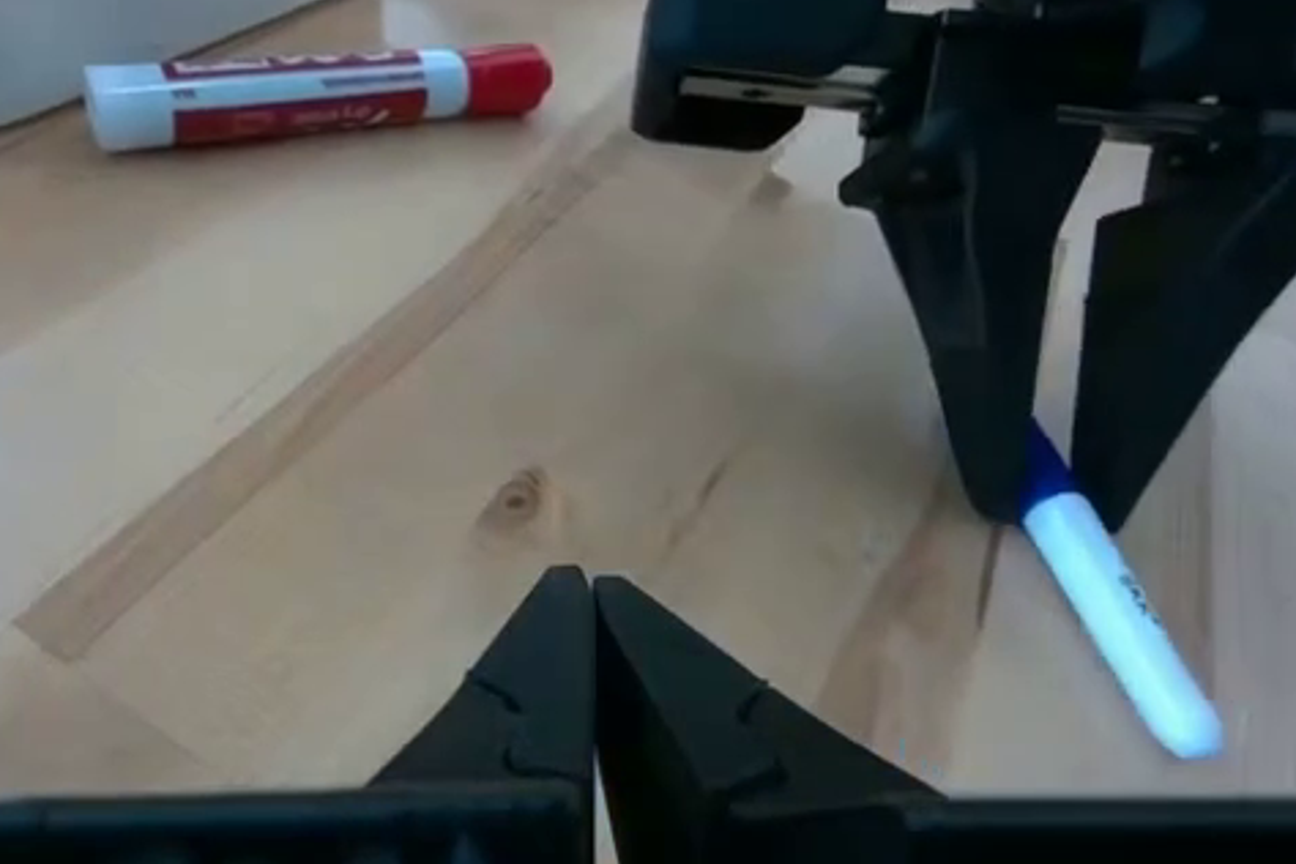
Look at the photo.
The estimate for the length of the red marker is 11.8 centimetres.
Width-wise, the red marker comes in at 1.7 centimetres.
